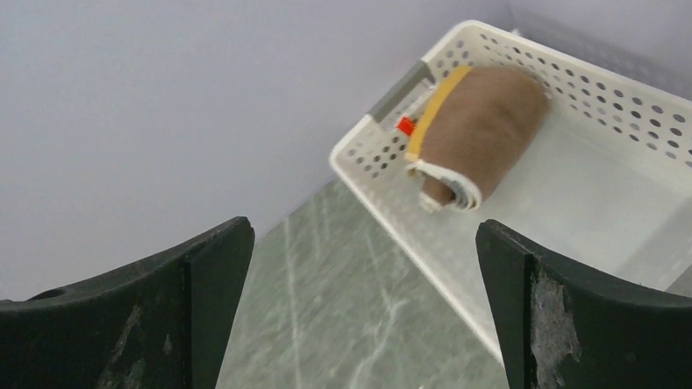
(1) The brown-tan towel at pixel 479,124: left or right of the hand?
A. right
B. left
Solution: A.
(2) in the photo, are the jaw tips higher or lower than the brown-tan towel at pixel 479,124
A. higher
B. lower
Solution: B.
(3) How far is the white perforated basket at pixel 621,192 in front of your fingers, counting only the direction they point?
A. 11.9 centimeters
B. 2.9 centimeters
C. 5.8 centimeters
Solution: A.
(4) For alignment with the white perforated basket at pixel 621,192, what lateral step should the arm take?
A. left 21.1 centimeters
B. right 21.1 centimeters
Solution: B.
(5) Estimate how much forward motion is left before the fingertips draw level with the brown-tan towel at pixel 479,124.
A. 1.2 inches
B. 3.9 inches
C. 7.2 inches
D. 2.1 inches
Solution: C.
